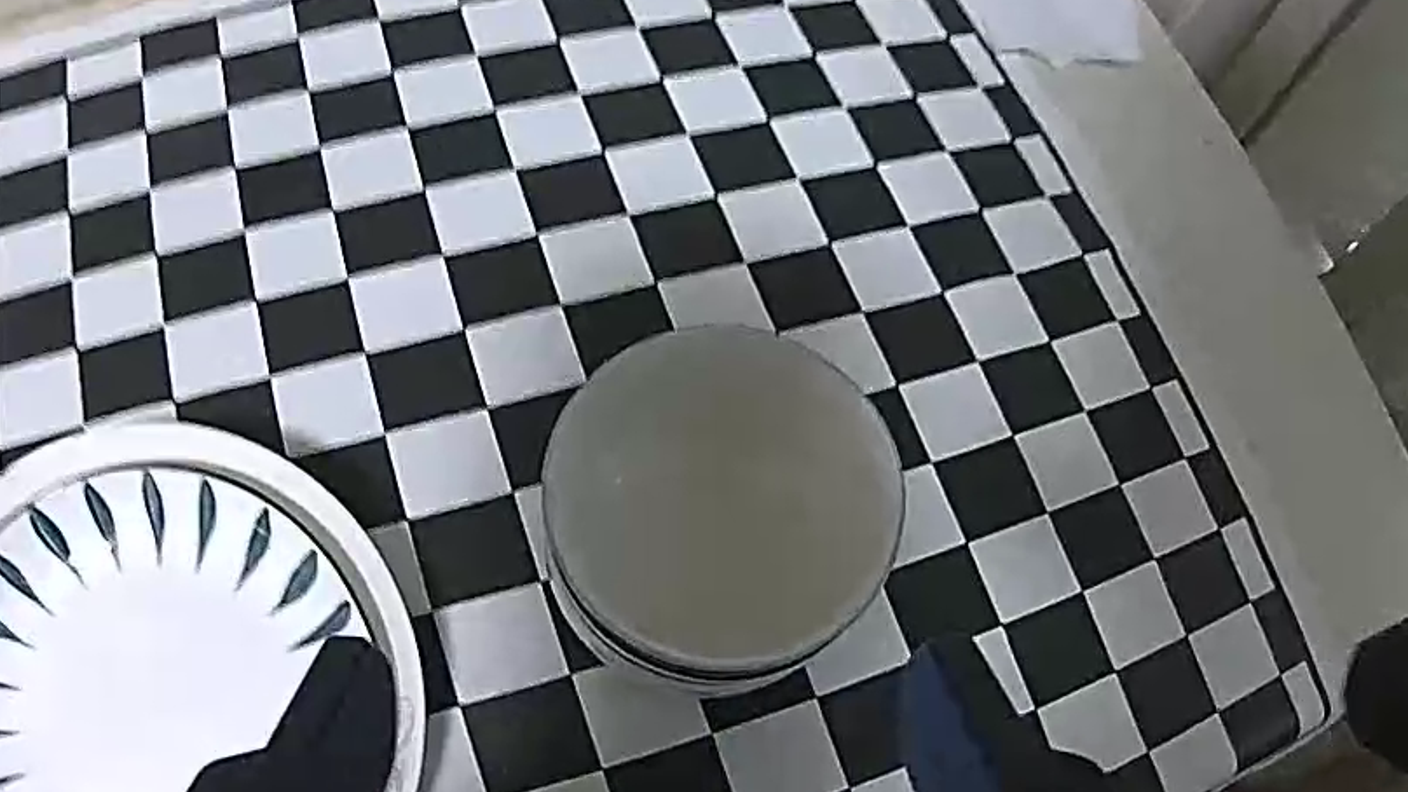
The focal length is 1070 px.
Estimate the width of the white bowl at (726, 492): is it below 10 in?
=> yes
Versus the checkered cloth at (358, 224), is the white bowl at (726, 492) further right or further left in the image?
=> right
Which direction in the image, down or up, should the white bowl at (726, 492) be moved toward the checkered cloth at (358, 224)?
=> up
